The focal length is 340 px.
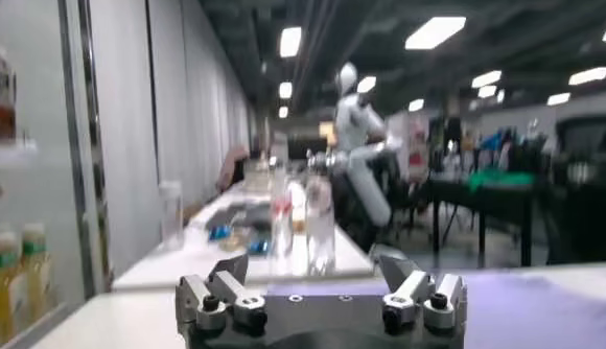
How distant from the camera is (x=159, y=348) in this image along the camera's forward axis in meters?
0.404

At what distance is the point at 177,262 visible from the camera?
0.646 metres

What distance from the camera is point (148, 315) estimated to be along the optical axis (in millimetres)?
476

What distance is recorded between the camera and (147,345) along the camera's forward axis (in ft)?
1.341

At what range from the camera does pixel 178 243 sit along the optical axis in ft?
2.407
